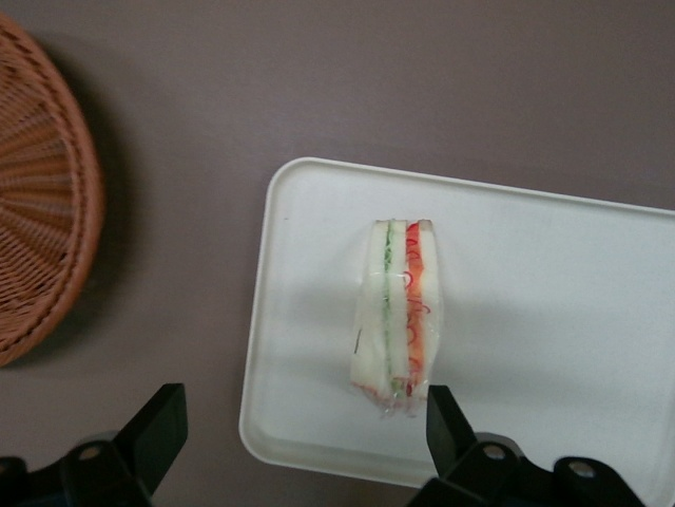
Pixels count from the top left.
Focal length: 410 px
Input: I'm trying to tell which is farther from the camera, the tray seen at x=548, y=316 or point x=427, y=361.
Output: tray seen at x=548, y=316
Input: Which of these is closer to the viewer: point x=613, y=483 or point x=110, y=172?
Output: point x=613, y=483
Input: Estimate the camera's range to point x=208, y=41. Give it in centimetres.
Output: 33.3
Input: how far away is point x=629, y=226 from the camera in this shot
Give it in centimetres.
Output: 33.2
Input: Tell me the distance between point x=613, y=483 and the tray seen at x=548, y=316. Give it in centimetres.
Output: 27.6
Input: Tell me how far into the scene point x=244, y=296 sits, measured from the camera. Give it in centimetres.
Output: 35.5
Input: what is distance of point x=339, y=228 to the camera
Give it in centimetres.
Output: 34.3
